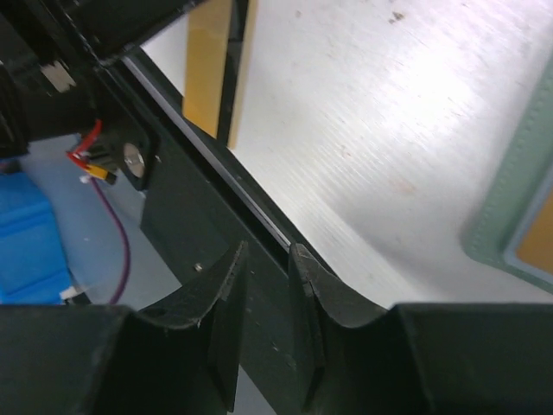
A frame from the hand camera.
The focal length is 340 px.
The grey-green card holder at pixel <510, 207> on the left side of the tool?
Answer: No
